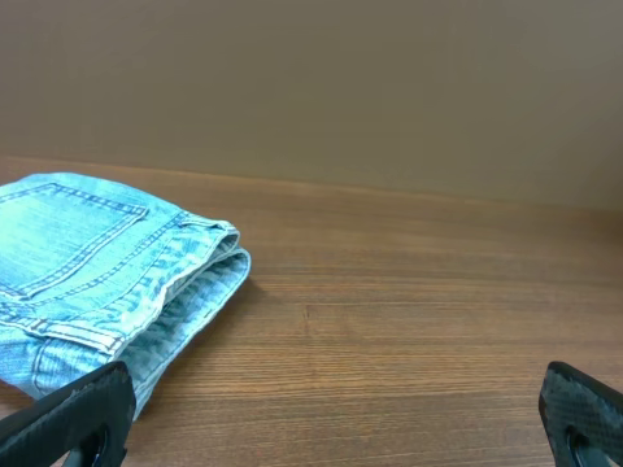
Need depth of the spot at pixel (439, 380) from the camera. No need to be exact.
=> Around 33 cm.
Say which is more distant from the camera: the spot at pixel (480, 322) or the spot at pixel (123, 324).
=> It would be the spot at pixel (480, 322).
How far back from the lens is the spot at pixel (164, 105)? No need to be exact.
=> Approximately 55 cm.
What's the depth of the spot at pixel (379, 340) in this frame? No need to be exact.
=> I'd say 36 cm.
